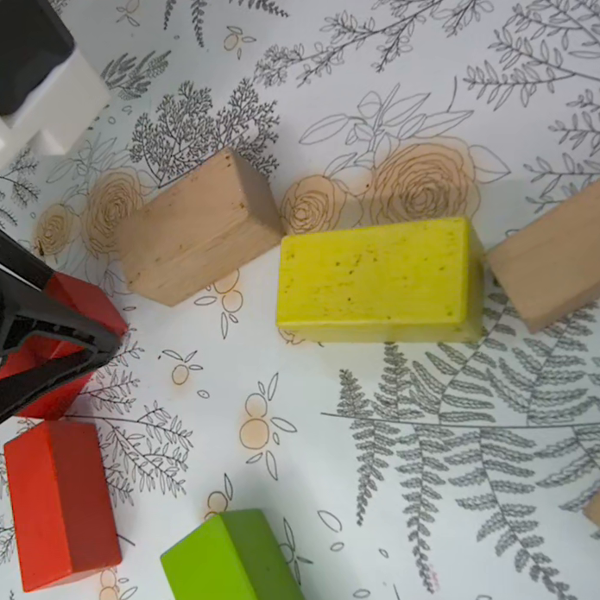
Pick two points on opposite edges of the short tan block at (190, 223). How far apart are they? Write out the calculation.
Actual size ≈ 3.9 cm
Endpoints: (168, 187), (223, 276)
Size in the image = √((223 − 168)² + (276 − 187)²) = 105 px
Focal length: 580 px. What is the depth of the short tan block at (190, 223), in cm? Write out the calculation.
Depth = focal length × actual size / size in the image = 580 × 3.9 / 105 = 21.5 cm
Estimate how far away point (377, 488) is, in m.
0.196
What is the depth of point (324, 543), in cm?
20.2
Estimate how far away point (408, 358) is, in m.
0.198
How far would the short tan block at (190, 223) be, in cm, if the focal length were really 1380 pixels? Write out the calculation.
Depth = focal length × actual size / size in the image = 1380 × 3.9 / 105 = 51.3 cm
